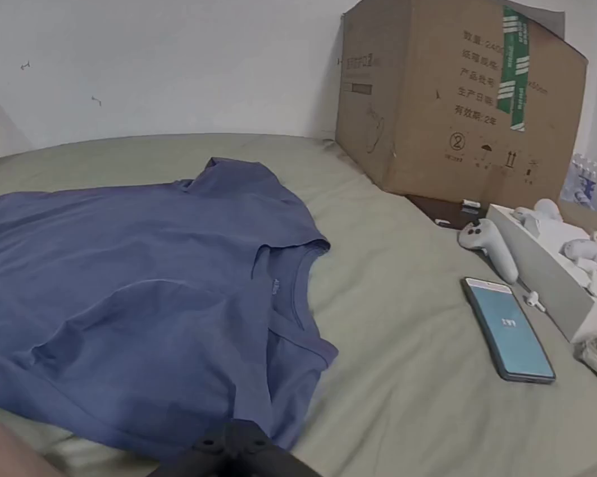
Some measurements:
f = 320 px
Question: Between pixel (112, 361) and pixel (445, 173), how far is it?
1: 25.0 cm
2: 42.3 cm
3: 71.7 cm
Answer: 3

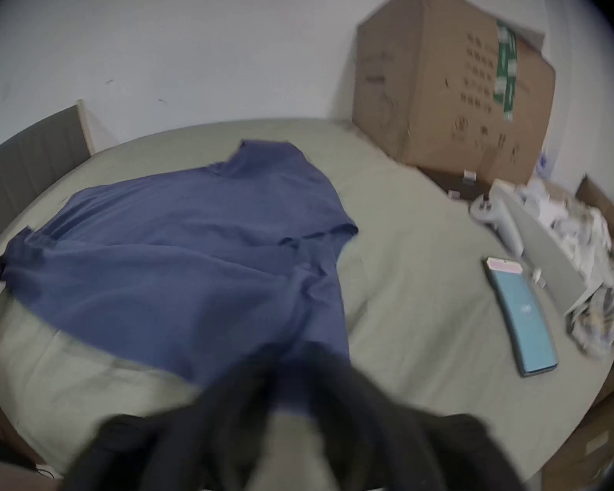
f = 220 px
Question: Between pixel (344, 177) and pixel (291, 294), how far is it?
1: 53.8 cm
2: 28.4 cm
Answer: 2

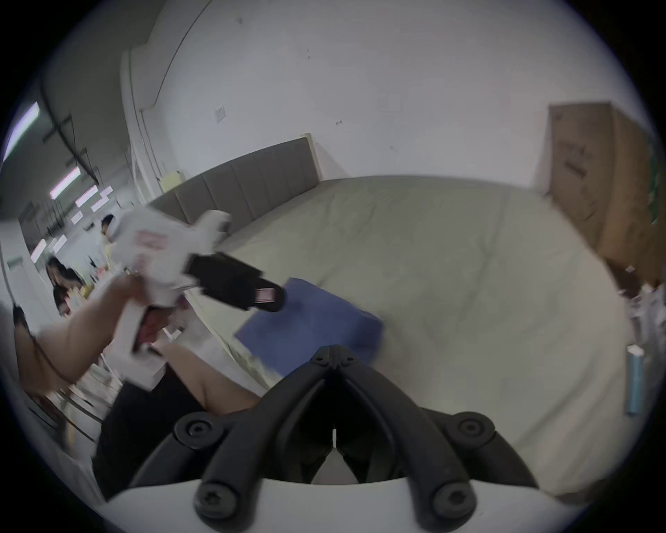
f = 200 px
Question: Between pixel (366, 211) and pixel (281, 196), how far is it?
1: 65.5 cm
2: 99.9 cm
3: 152.5 cm
4: 42.9 cm
Answer: 1

